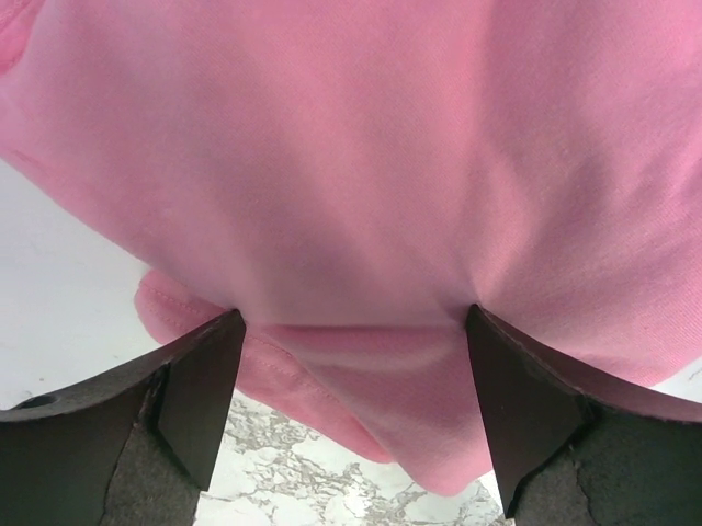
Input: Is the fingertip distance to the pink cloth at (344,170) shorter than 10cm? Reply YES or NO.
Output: YES
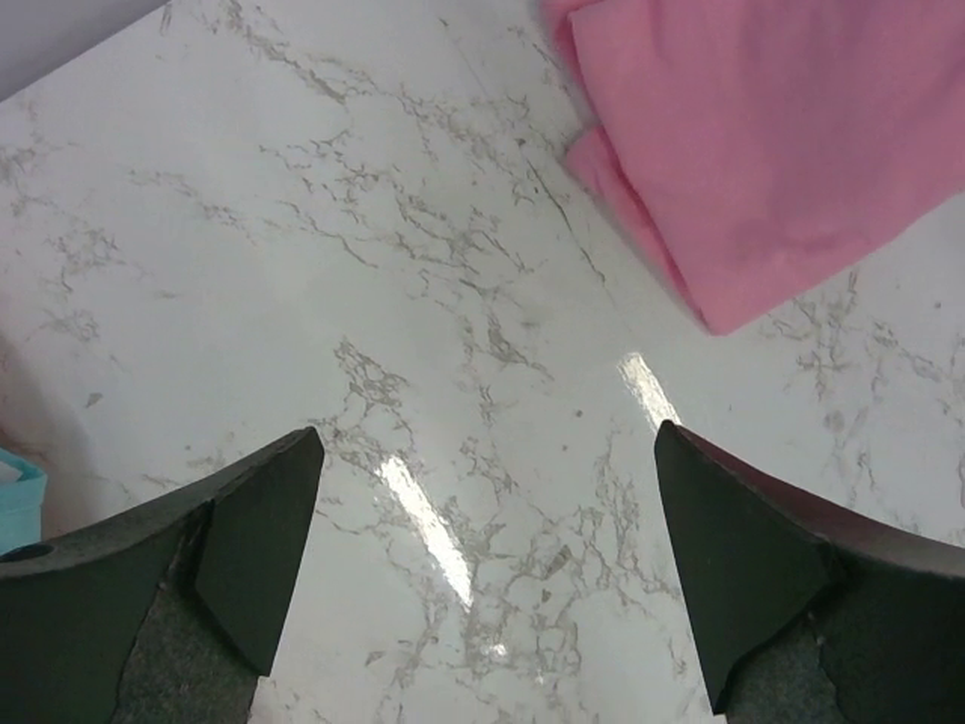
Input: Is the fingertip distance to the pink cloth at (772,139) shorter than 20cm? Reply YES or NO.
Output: NO
